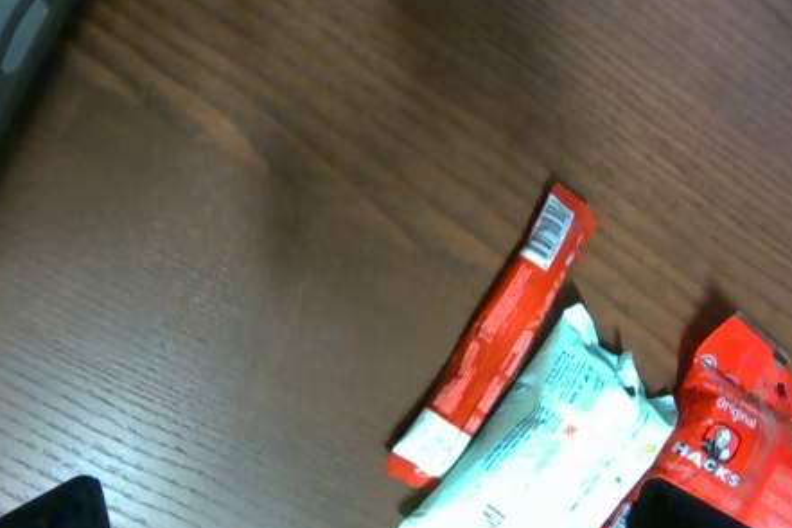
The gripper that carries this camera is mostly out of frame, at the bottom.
does the tool need to go right to center on the orange packet @ (756, 453)
Return a boolean. -> True
Estimate how much forward motion is left before the fingertips come level with the orange packet @ (756, 453). -> 14.2 cm
